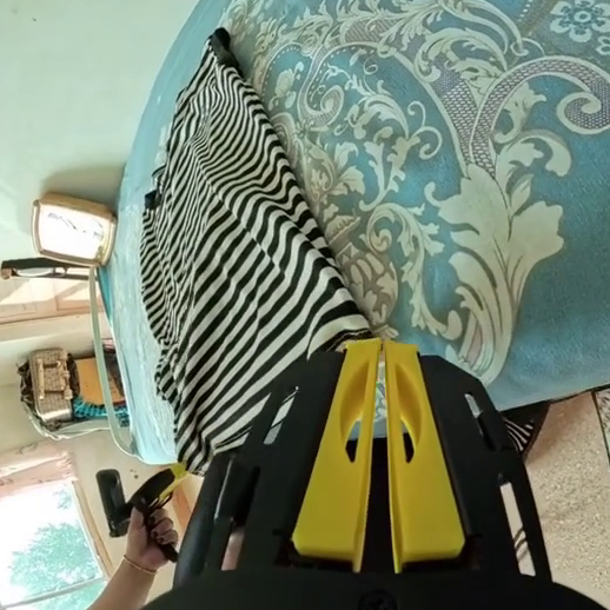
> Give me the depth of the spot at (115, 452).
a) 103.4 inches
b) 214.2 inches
a) 103.4 inches
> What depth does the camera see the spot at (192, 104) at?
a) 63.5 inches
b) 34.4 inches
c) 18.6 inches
c) 18.6 inches
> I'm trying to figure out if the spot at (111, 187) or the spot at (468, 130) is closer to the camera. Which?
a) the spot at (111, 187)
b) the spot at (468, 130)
b) the spot at (468, 130)
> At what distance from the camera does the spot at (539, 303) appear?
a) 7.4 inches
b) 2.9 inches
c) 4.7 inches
c) 4.7 inches
